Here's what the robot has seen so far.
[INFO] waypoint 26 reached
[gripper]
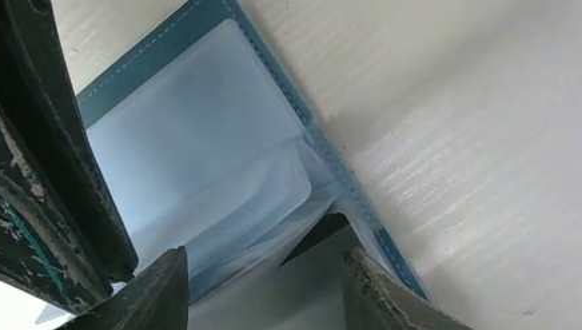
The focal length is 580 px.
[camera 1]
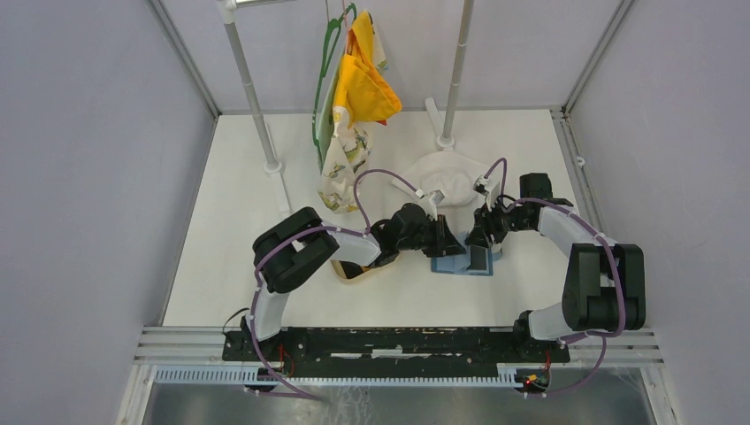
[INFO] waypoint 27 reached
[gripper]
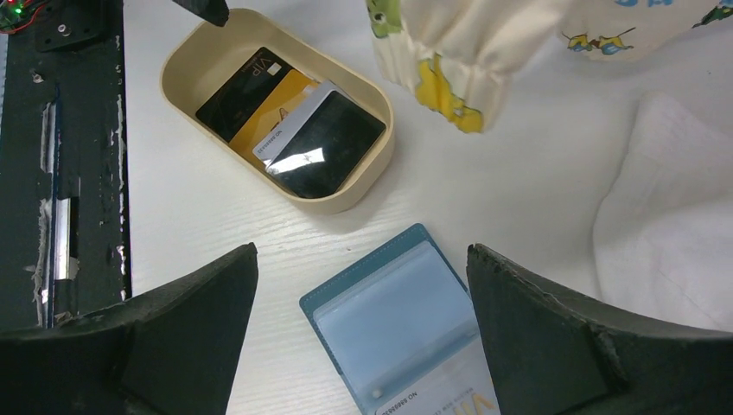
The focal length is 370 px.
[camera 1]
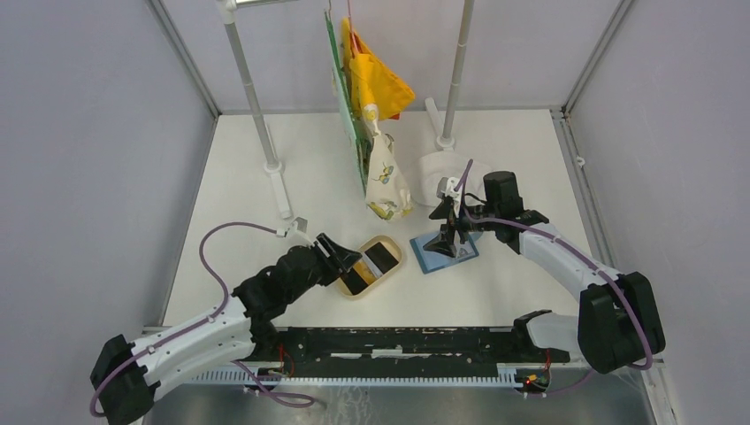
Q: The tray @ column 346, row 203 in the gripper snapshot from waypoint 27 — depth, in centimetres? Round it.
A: 27 cm
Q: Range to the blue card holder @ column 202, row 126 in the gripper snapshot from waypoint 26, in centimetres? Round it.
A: 20 cm
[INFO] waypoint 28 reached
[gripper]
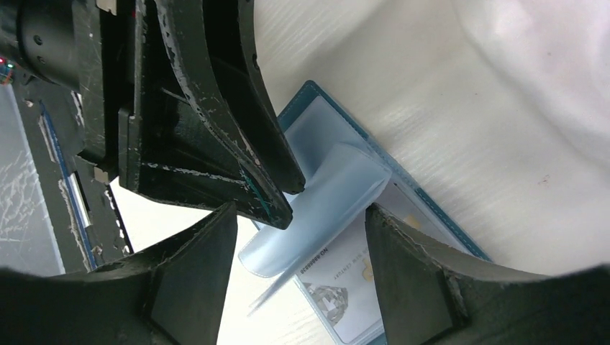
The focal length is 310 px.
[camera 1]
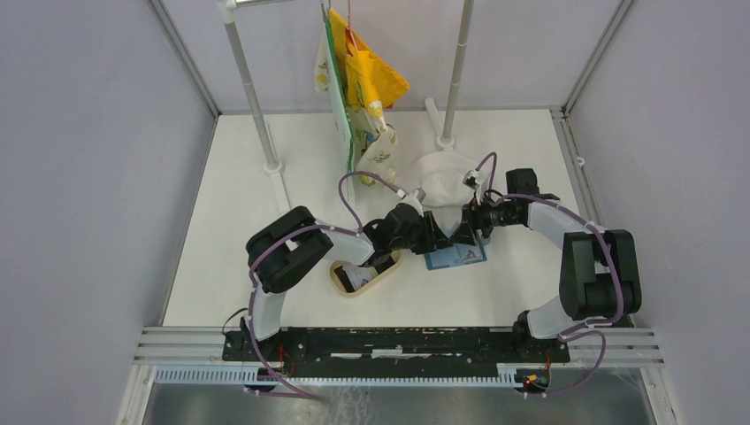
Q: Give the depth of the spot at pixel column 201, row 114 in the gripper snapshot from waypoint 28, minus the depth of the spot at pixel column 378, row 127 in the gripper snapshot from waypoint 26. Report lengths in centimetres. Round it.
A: -7 cm
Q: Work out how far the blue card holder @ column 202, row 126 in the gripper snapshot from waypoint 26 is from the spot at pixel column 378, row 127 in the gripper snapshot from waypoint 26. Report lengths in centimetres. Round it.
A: 6 cm
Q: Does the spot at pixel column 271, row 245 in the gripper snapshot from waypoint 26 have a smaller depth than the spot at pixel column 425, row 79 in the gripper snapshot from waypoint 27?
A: Nope
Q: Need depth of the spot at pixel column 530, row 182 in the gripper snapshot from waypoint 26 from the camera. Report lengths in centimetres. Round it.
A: 18 cm
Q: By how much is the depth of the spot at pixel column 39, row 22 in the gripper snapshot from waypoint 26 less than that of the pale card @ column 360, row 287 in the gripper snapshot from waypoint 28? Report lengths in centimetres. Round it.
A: 5 cm
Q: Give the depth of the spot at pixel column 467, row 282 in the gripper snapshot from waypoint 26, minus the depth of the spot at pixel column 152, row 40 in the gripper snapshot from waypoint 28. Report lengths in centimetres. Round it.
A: 8 cm
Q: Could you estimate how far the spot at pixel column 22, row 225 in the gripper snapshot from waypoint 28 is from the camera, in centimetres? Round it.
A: 41 cm
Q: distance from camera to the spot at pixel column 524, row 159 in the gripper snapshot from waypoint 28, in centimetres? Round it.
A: 16 cm
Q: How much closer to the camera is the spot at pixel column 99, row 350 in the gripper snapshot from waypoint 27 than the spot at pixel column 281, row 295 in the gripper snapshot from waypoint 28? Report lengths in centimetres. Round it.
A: 16 cm
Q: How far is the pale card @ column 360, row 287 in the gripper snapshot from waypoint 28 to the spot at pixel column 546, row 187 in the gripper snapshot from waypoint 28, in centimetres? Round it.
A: 11 cm
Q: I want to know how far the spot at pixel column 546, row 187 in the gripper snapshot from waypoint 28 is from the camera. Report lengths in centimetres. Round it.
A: 15 cm
